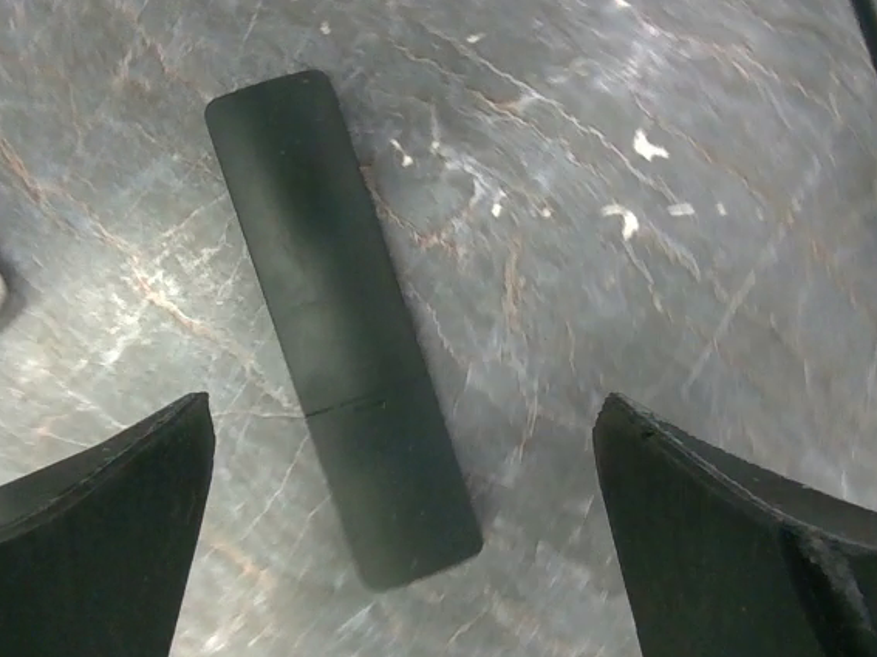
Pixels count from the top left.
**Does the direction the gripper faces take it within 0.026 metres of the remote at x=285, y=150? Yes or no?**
no

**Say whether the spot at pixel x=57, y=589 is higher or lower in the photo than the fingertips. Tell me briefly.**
The spot at pixel x=57, y=589 is lower in the photo.

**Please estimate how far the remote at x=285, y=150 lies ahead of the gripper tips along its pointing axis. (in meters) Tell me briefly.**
The remote at x=285, y=150 is 0.078 metres ahead.

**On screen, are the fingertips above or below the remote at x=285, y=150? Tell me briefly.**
In the photo, the fingertips are below the remote at x=285, y=150.

